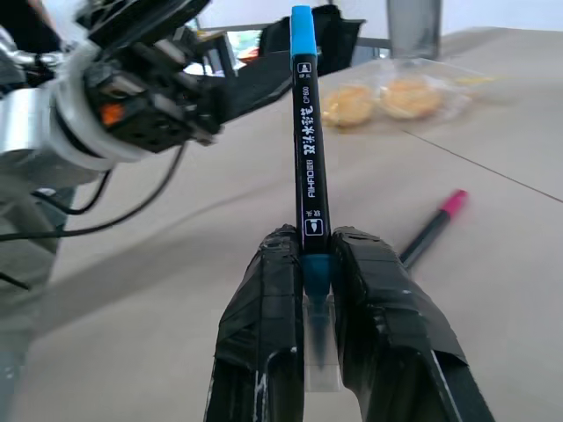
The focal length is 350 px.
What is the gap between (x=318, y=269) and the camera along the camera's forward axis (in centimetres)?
8.8

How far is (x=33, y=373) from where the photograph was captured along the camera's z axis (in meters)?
0.222

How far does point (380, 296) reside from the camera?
62 millimetres

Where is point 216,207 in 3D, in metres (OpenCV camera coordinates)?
(-0.058, -0.003, 0.329)

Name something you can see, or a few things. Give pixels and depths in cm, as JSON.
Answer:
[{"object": "pen", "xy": [305, 166], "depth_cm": 10.1}]

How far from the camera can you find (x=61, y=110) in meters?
0.180

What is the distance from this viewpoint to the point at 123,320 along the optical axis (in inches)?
9.48

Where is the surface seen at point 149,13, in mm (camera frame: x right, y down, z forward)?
(-52, -80, 139)

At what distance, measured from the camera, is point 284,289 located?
2.62 inches

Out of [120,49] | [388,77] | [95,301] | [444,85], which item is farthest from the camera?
[388,77]

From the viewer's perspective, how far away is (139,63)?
0.155 m

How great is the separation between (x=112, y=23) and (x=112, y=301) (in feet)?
0.641

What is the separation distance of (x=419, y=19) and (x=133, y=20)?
0.530 m

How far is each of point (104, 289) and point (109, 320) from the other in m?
0.037

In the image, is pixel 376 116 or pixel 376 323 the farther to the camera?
pixel 376 116

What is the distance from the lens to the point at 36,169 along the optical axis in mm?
205

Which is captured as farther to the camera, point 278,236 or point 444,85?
point 444,85

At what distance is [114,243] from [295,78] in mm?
265
